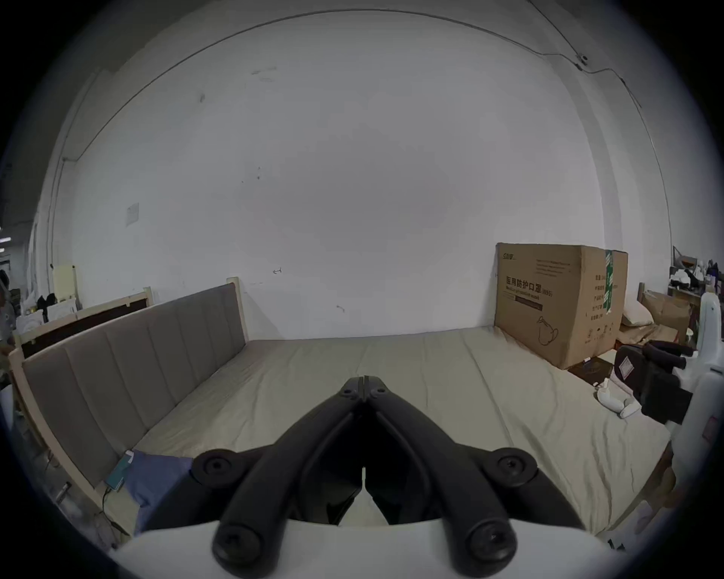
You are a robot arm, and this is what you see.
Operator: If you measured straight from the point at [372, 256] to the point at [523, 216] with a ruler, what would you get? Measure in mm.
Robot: approximately 995 millimeters
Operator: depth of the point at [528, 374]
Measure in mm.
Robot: approximately 604 millimeters
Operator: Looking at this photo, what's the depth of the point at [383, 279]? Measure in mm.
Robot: approximately 1110 millimeters
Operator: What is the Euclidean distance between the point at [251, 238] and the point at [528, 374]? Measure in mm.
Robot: approximately 1438 millimeters
